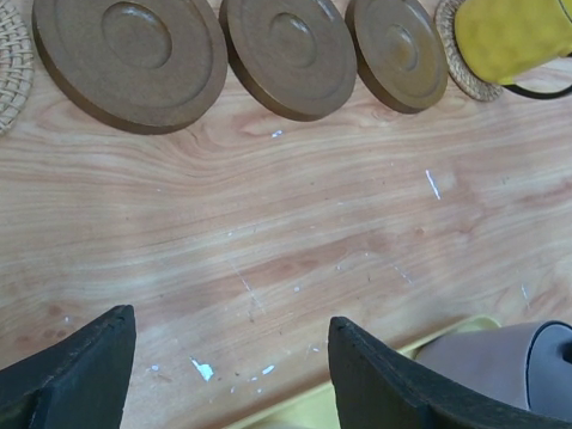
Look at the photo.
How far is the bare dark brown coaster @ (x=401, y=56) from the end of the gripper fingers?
~32.6 cm
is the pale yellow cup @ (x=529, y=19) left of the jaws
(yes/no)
No
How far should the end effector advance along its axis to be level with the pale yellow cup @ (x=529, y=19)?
~31.1 cm
